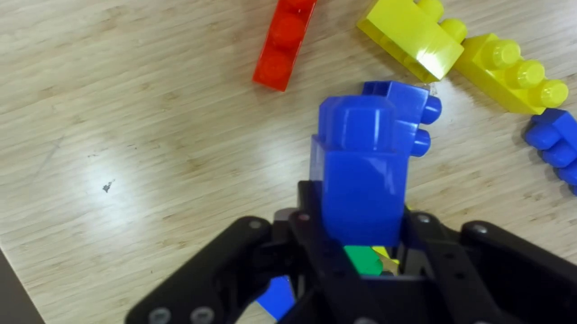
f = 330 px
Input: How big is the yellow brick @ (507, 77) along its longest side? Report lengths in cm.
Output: Maybe 9.9 centimetres.
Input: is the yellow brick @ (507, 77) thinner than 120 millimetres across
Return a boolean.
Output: True
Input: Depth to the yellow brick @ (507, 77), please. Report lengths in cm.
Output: The depth is 31.2 centimetres.
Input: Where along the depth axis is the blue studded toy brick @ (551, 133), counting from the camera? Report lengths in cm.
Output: Approximately 34.4 centimetres.
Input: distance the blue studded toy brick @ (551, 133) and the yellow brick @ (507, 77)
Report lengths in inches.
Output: ~3.5 inches
